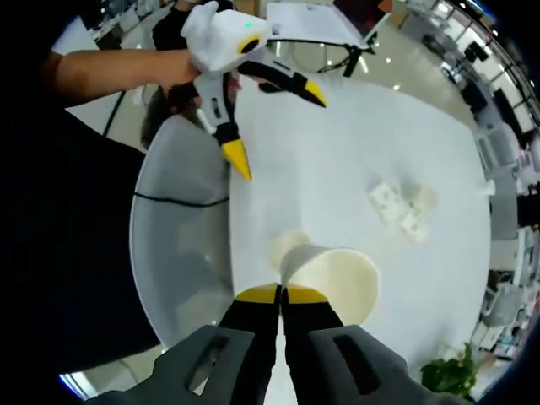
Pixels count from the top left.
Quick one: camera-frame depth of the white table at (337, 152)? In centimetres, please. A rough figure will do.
Looks like 39 cm.
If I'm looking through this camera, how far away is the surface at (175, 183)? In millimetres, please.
Estimated at 267 mm.
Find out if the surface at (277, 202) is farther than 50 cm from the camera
No.
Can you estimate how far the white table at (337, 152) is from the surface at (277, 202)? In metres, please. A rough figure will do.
Close to 0.19 m.
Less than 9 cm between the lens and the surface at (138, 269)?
No.
